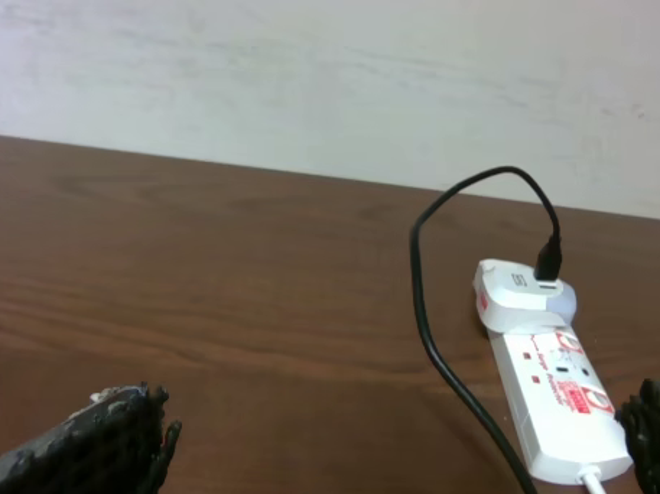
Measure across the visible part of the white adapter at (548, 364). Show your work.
Physical span ≈ 15.4 cm
Opposite edges: (517, 265), (587, 485)
Apparent span = √((587 - 517)² + (485 - 265)²) = 231 px
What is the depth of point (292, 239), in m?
0.466
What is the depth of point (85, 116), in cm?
57.7
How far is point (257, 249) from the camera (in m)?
0.443
